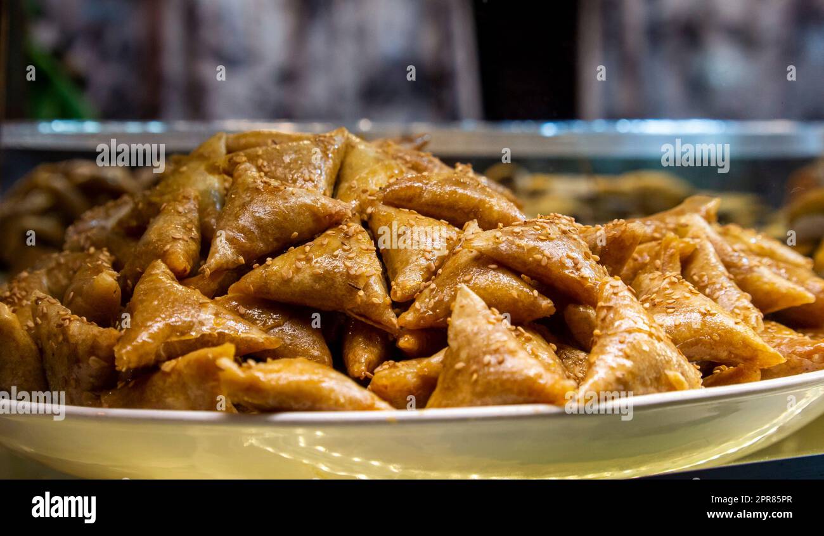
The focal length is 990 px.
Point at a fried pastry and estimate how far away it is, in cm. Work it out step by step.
Location: (293, 387)
Edges: (221, 379), (390, 406)
Span in the image = sqrt((390 - 221)^2 + (406 - 379)^2) = 171 px
True span: about 7.0 cm
Distance = focal length * true span / span in the image = 990 * 7.0 / 171 = 40.5 cm
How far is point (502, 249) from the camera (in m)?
0.461
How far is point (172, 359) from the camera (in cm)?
43.2
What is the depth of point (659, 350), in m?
0.429
